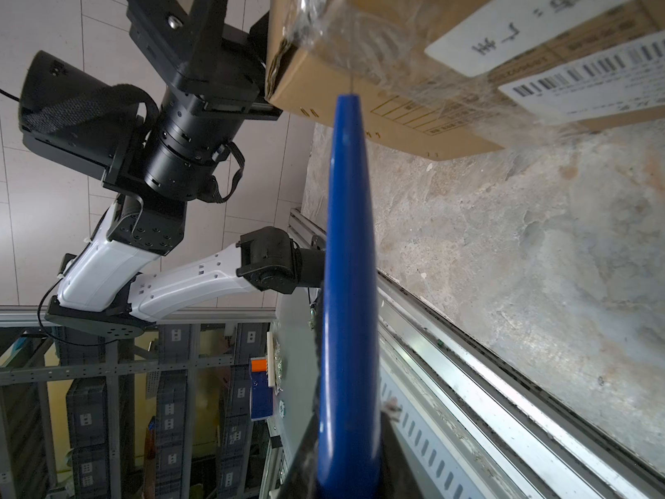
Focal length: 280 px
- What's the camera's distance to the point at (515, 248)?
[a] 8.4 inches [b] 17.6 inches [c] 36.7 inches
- [a] 8.4 inches
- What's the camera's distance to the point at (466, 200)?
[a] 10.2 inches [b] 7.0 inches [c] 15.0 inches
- [a] 10.2 inches
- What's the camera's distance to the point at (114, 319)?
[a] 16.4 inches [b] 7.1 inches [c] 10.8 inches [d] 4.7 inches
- [a] 16.4 inches
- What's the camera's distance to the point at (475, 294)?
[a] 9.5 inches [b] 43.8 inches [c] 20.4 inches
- [a] 9.5 inches
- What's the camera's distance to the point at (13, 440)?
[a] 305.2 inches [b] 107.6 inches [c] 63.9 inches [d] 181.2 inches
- [c] 63.9 inches
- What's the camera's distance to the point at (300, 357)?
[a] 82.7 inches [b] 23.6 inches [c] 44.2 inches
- [b] 23.6 inches
